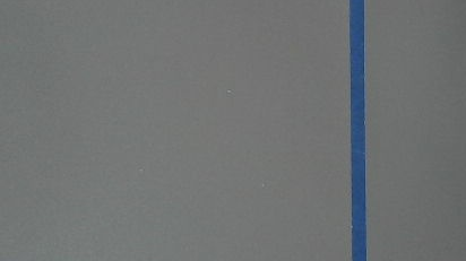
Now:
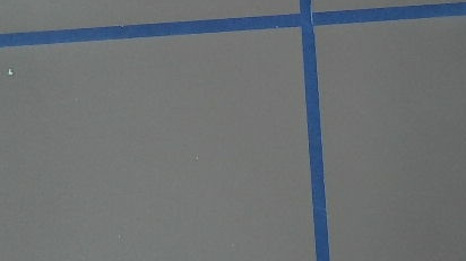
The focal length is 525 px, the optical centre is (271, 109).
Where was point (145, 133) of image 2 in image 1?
[174, 62]
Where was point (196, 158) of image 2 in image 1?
[228, 92]
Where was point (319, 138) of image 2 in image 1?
[362, 76]
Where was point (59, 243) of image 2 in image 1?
[77, 175]
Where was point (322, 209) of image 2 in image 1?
[361, 153]
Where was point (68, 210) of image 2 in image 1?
[88, 141]
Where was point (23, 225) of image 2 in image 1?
[38, 154]
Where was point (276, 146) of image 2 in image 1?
[315, 83]
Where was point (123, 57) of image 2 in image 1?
out of view
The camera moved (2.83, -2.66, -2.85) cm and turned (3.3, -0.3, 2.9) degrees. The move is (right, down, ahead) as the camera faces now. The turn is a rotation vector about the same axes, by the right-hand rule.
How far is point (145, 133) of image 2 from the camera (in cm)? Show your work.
In image 1: (174, 62)
Lens distortion: small
Without the rotation = (174, 62) rotated by (-3.3, 0.3, -2.9) degrees = (176, 97)
Parallax in y = 97 - 133 = -36 px
Pixels from centre = 97 - 109 = -12 px
Depth = (focal length * move down - pixels from centre * move ahead) / parallax = (525 * (-2.66) - (-12) * (-2.85)) / (-36) = (-1396.5 - 34.2) / (-36) = -1430.7 / (-36) = 39.7 cm
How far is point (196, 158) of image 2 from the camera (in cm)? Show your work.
In image 1: (228, 92)
Lens distortion: small
Without the rotation = (228, 92) rotated by (-3.3, 0.3, -2.9) degrees = (231, 124)
Parallax in x = 231 - 196 = 35 px
Pixels from centre = 231 - 271 = -40 px
Depth = (focal length * move right - pixels from centre * move ahead) / parallax = (525 * 2.83 - (-40) * (-2.85)) / 35 = (1485.75 - 114) / 35 = 1371.75 / 35 = 39.2 cm
